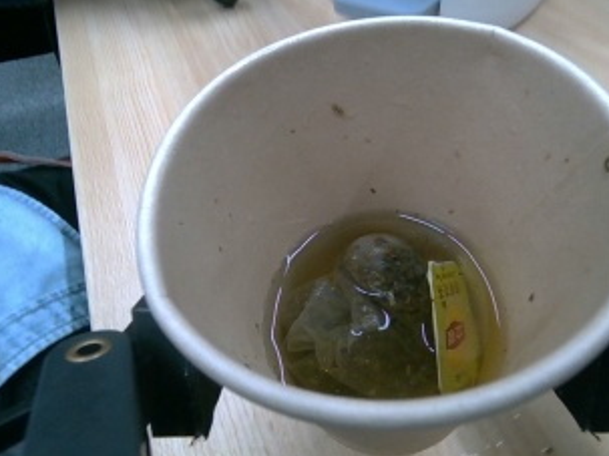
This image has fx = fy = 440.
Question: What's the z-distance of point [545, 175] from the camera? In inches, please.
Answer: It's about 2.6 inches away.

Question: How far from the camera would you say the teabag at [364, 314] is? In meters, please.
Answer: Maybe 0.089 meters.

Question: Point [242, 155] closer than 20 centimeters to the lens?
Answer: Yes.

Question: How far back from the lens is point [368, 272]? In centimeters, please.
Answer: The camera is 8.9 centimeters from point [368, 272].

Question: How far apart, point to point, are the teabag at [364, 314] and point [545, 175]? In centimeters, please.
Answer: I'd say 4.3 centimeters.

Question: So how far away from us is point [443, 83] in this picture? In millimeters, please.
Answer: I'd say 71 millimeters.

